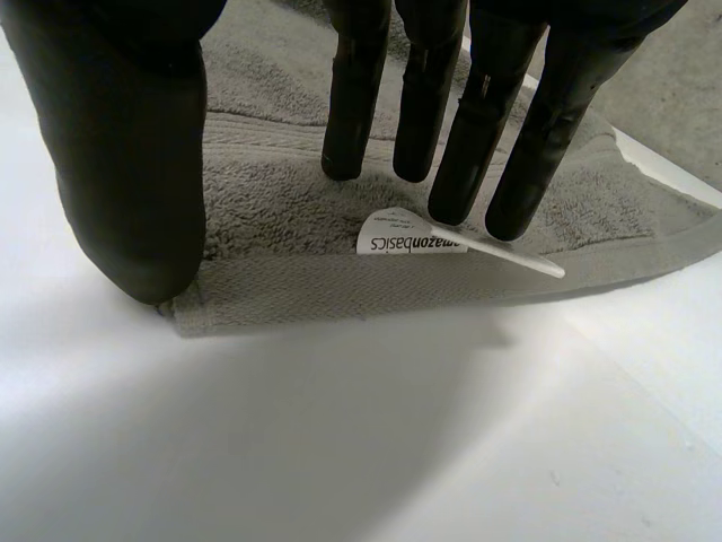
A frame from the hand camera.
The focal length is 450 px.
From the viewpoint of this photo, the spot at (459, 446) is 10.7 cm away.
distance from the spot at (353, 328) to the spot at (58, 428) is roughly 6.9 cm
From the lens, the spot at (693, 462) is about 13.3 cm away.
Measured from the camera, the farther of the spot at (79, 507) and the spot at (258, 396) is the spot at (258, 396).
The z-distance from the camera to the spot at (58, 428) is 8.3 cm.
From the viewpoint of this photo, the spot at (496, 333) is 14.2 cm away.
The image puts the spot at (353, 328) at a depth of 12.2 cm.
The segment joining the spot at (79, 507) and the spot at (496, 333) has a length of 11.6 cm.
